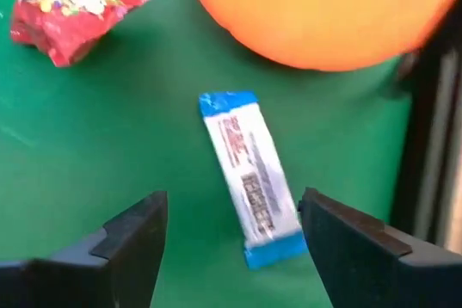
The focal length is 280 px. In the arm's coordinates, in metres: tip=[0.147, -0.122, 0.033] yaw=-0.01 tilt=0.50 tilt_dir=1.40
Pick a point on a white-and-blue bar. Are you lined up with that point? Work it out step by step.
White-and-blue bar: pixel (253, 178)
Going straight down, the gripper lands at: (222, 198)
Gap right in the picture ≈ 0.015 m
Gap up in the picture ≈ 0.011 m
Picture right, in the arm's axes = (cos(yaw), sin(yaw)) = (cos(-0.01), sin(-0.01)) = (1.000, -0.010)
Picture up, in the arm's axes = (-sin(yaw), cos(yaw)) = (0.010, 1.000)
Move = gap right · picture right + gap up · picture up = 0.015 · (1.000, -0.010) + 0.011 · (0.010, 1.000) = (0.015, 0.011) m
Goal = tip + move = (0.147, -0.122) + (0.015, 0.011) = (0.162, -0.111) m
Length of the move = √(0.015² + 0.011²) = 0.019 m
Lined up (within 0.02 m)? 0.019 < 0.02, so yes
